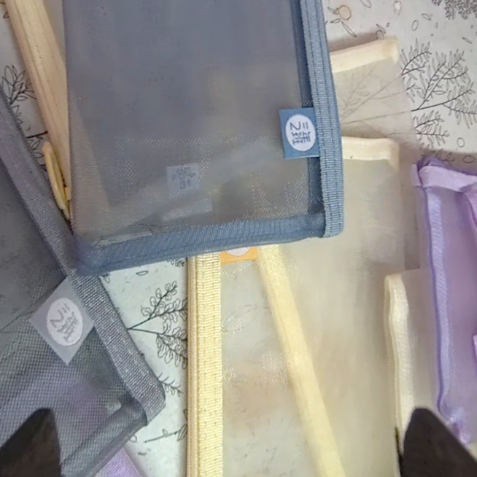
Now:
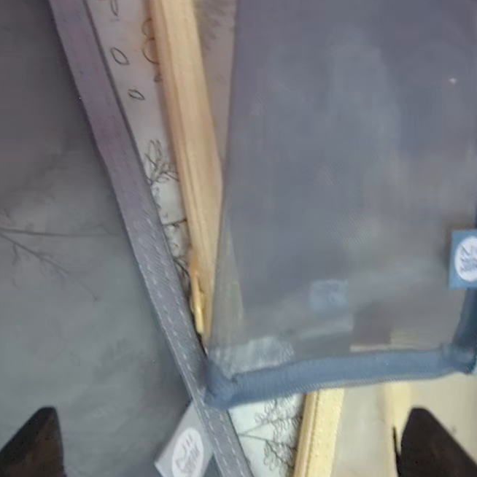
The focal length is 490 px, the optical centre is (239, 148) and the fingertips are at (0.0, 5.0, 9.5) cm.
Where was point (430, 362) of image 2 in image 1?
[288, 229]
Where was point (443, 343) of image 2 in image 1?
[296, 213]
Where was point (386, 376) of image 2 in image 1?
[250, 243]
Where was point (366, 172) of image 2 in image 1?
[198, 73]
